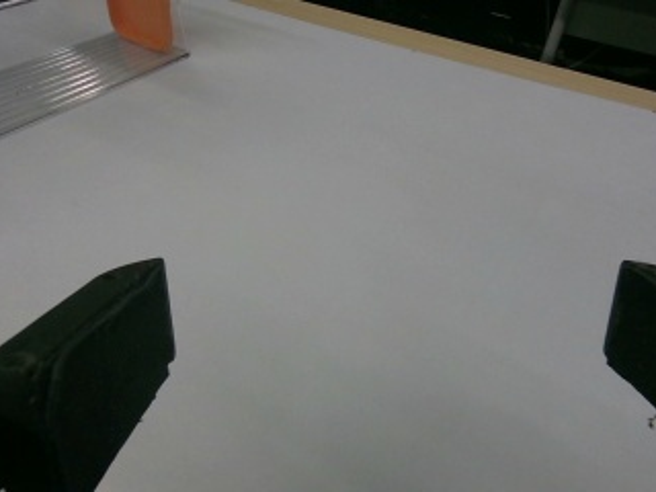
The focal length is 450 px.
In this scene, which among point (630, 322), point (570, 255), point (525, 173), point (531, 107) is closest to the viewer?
point (630, 322)

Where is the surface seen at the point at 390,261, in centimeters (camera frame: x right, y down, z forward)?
(3.3, 0.8, 22.9)

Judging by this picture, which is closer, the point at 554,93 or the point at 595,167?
the point at 595,167

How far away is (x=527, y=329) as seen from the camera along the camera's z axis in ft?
0.658

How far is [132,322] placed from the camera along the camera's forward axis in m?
0.074

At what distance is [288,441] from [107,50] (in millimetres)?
381

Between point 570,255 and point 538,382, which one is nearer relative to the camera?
point 538,382

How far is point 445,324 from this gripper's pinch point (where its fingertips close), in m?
0.103

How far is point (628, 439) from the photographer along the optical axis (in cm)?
16.6

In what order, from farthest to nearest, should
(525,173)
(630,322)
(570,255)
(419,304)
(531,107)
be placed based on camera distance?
(531,107), (525,173), (570,255), (419,304), (630,322)

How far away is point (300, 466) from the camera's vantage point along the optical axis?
161 millimetres

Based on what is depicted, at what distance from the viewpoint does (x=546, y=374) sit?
185 millimetres

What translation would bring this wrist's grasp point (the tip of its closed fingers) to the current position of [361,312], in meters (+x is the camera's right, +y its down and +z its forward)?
(0.002, 0.023, 0.096)

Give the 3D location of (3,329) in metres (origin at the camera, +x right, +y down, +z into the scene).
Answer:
(-0.144, 0.037, 0.202)

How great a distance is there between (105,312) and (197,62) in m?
0.366

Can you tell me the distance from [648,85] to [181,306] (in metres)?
2.084

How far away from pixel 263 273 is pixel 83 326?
159mm

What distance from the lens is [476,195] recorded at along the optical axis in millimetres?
265

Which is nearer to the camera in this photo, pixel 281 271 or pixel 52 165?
pixel 281 271

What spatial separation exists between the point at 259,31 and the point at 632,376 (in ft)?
1.440

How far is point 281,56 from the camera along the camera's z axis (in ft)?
1.299

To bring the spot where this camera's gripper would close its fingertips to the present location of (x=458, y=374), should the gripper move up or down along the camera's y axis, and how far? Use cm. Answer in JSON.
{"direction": "down", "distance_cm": 4.6}

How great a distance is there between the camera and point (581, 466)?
16.0 centimetres

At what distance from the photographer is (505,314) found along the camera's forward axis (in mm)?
206

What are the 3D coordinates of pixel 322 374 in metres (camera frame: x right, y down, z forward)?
(-0.002, 0.054, 0.187)

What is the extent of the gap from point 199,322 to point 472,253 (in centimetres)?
14.1

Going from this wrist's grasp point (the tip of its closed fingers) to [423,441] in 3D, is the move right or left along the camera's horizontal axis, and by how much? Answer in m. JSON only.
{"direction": "right", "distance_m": 0.023}
